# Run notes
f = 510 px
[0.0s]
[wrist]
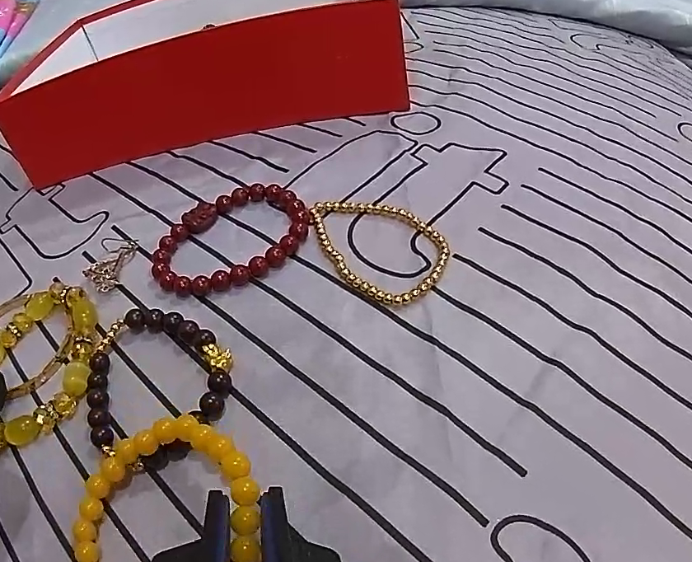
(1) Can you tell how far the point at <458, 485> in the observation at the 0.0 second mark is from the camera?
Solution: 13.1 cm
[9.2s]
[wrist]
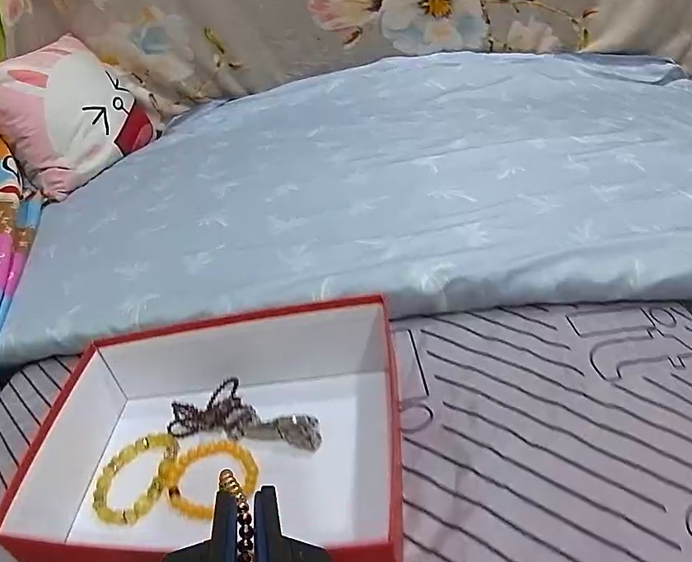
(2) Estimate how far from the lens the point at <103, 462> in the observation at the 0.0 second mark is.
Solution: 13.9 cm
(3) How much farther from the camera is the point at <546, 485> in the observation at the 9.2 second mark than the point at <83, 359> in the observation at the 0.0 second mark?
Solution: 9.0 cm
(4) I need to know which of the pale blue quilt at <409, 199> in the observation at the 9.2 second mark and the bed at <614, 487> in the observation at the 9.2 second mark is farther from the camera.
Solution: the pale blue quilt
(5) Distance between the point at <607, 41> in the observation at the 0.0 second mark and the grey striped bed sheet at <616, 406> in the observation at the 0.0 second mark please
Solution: 34.6 cm
